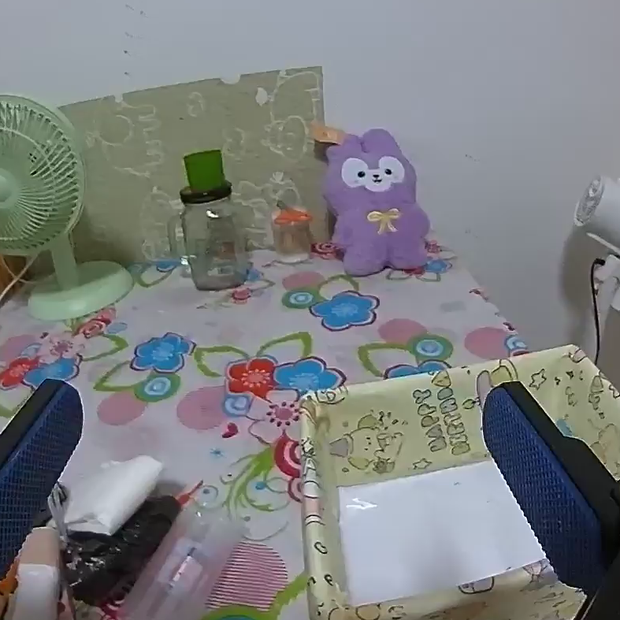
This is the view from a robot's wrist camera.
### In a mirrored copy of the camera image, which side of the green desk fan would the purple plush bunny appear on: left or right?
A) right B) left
B)

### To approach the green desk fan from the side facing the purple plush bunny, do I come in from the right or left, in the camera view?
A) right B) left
A)

